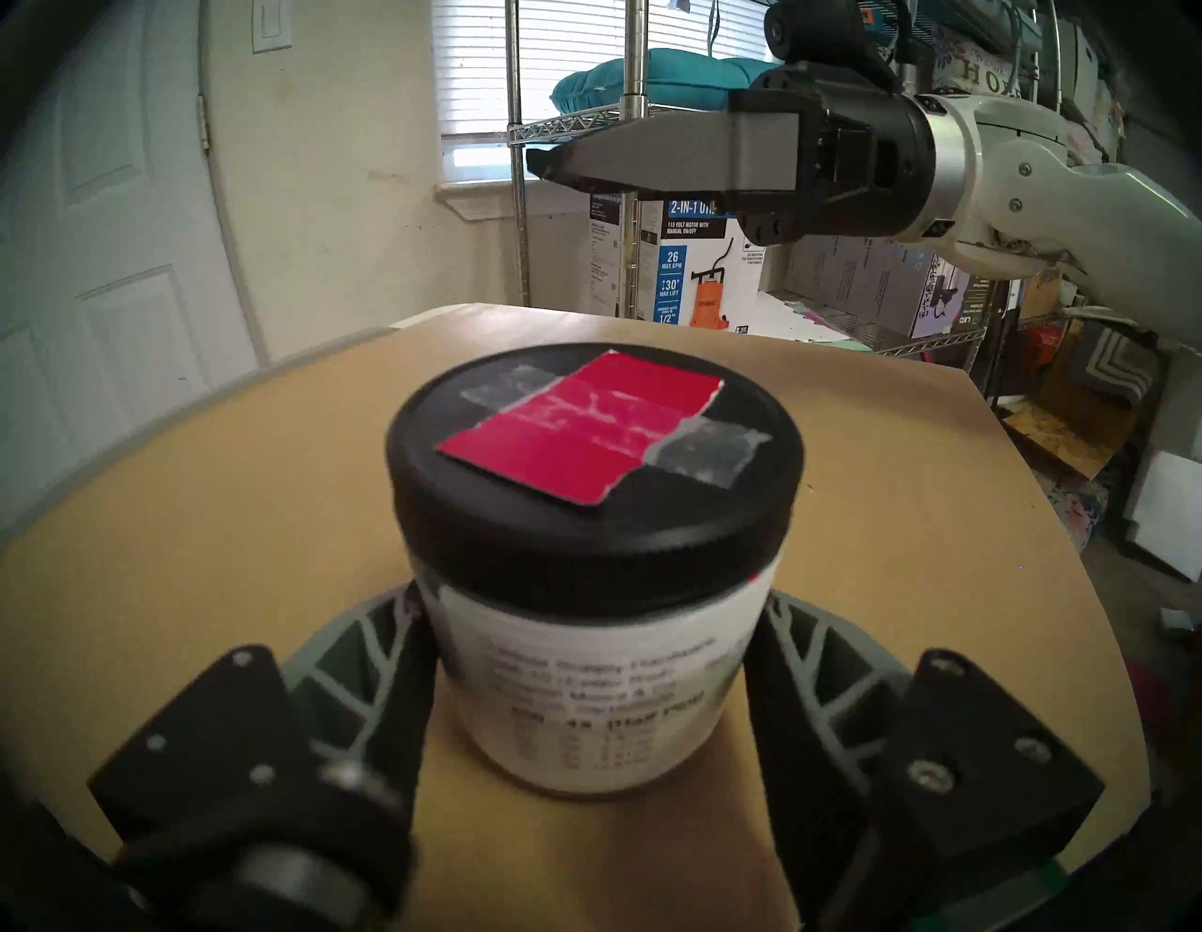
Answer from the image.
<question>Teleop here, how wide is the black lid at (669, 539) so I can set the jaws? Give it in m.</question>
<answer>It's about 0.059 m across.</answer>
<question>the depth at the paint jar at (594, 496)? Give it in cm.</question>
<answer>Depth: 6.0 cm.</answer>
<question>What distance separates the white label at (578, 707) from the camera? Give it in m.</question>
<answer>0.072 m or so.</answer>
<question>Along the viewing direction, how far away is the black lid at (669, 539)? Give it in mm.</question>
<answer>Around 57 mm.</answer>
